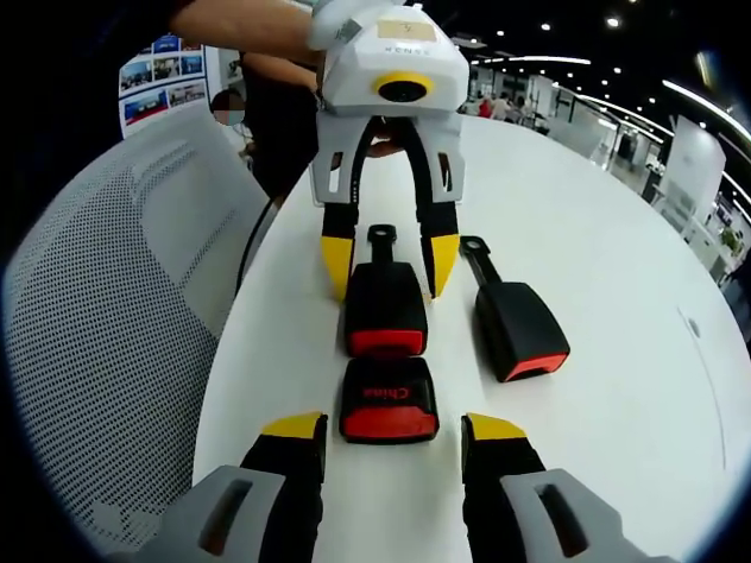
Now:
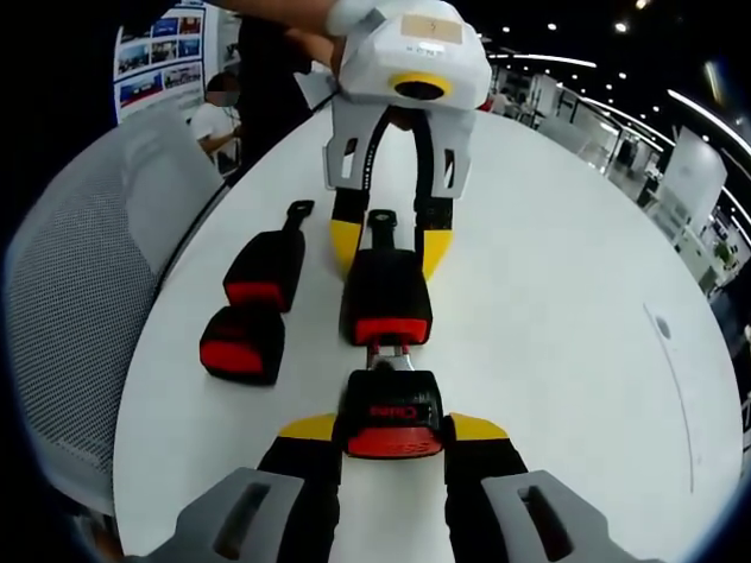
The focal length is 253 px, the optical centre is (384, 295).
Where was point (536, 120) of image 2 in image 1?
[537, 122]
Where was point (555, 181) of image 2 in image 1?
[586, 192]
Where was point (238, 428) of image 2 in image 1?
[390, 494]
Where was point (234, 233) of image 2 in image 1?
[307, 261]
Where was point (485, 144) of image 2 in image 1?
[516, 157]
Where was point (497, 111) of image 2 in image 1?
[498, 116]
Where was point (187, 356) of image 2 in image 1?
hidden
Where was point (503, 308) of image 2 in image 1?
[590, 328]
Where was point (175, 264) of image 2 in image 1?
[234, 299]
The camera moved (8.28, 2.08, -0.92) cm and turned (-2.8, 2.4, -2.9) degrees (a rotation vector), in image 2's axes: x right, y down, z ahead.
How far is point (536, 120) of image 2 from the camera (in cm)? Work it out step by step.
Same point in image 1: (537, 122)
Lens distortion: too large to triangulate
Depth ~ 367.0 cm
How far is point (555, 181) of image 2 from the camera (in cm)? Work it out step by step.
Same point in image 1: (586, 192)
Lens distortion: too large to triangulate
Depth ~ 44.2 cm
